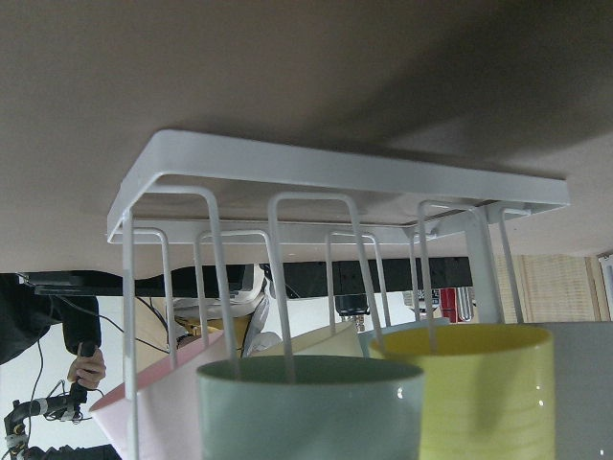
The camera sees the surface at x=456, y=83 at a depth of 126 mm.
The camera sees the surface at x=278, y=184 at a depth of 206 mm.
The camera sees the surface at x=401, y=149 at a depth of 178 mm.
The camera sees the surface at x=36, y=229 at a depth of 266 mm.
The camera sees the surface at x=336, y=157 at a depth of 172 mm.
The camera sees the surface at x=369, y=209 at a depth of 284 mm.
